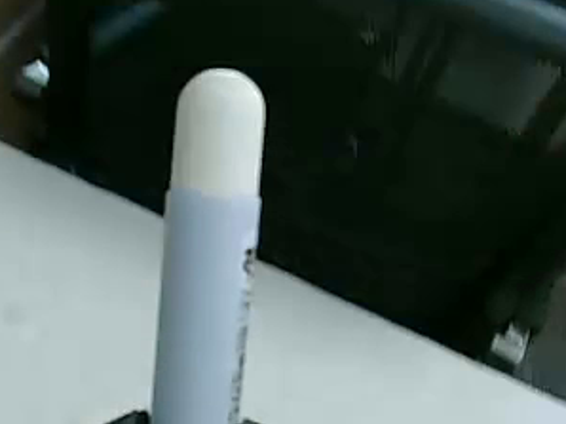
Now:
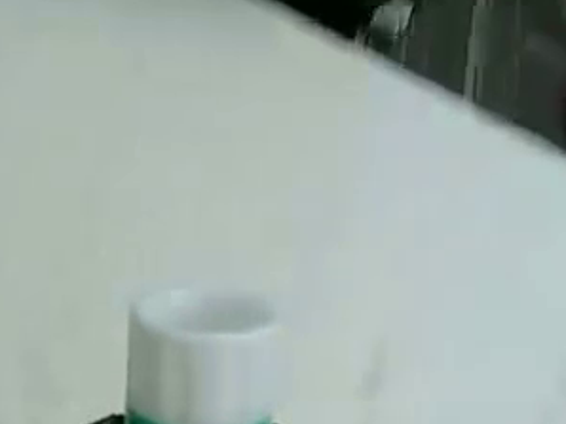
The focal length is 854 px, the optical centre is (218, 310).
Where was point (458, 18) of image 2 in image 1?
[556, 353]
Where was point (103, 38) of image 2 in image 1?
[257, 358]
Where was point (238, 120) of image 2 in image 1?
out of view
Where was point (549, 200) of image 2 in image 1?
out of view
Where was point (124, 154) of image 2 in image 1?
out of view
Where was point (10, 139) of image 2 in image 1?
out of view
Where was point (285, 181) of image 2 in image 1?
out of view
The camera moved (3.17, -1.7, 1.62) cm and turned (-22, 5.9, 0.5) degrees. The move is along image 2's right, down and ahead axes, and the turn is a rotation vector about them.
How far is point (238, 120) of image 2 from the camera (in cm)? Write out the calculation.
Match in image 1: out of view, so can't triangulate
Estimated depth ≈ 46.0 cm
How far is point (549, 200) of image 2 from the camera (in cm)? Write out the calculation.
Match in image 1: out of view, so can't triangulate
Estimated depth ≈ 52.4 cm
